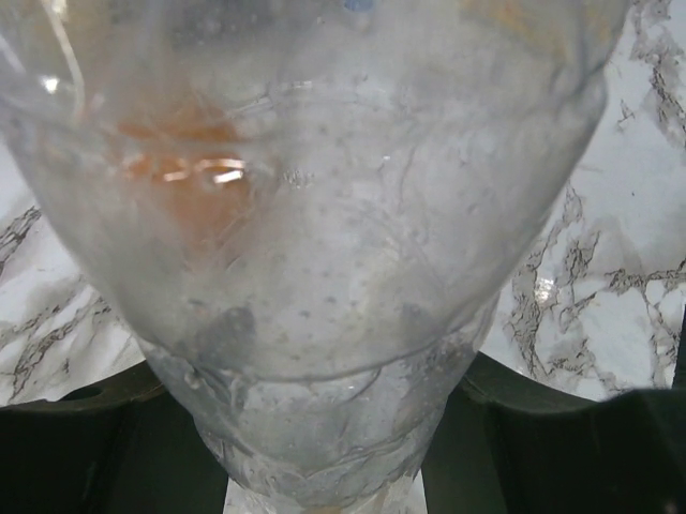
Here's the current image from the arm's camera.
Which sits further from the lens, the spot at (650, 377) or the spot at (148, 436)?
The spot at (650, 377) sits farther back.
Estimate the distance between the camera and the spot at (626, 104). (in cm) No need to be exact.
Roughly 31 cm.
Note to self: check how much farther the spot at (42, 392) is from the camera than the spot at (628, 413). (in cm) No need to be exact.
Approximately 18 cm.
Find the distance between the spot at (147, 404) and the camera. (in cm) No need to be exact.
7 cm, roughly.
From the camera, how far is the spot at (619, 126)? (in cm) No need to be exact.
Maybe 30 cm.
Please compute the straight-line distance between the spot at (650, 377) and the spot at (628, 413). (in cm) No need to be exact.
Close to 23 cm.
